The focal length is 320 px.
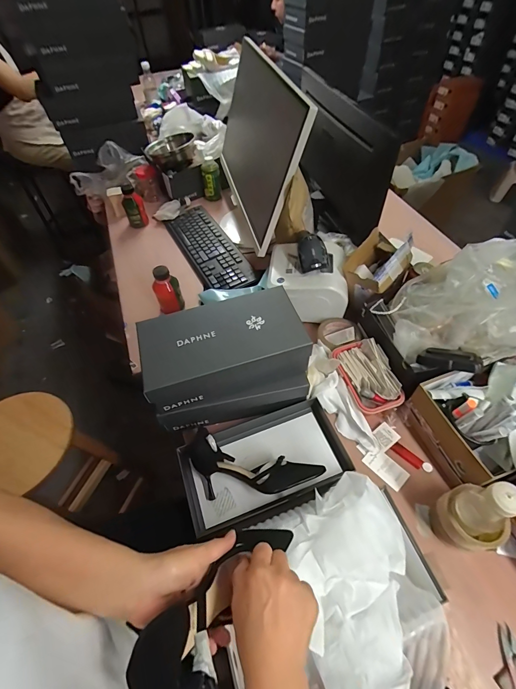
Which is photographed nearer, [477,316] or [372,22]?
[477,316]

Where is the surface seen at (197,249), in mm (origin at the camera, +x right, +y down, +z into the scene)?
(-189, -295, 1000)

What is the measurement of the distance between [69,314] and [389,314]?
1640mm

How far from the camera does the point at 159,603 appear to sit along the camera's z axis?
31.8cm

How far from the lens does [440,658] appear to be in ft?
1.35

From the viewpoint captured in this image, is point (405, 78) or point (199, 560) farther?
point (405, 78)

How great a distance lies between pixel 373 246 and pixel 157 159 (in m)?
0.78

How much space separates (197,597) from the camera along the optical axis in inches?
13.41

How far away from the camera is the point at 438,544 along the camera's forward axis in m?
0.54

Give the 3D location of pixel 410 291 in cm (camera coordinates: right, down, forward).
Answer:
(33.1, -11.6, 69.9)

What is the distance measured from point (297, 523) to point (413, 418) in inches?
12.48

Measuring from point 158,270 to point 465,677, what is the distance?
2.983 feet

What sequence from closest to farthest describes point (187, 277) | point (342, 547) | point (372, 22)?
1. point (342, 547)
2. point (187, 277)
3. point (372, 22)

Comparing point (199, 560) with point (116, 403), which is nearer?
point (199, 560)

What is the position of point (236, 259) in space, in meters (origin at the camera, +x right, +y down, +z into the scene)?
(-0.063, -0.255, 0.959)

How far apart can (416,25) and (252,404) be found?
1846 mm

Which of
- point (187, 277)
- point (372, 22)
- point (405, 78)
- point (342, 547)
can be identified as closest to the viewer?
point (342, 547)

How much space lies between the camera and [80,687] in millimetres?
259

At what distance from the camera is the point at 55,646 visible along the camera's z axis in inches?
9.86

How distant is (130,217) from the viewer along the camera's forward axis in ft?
3.52

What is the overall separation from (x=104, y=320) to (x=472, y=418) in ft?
5.55

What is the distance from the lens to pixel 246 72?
1033 mm

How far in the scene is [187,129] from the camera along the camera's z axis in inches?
46.85
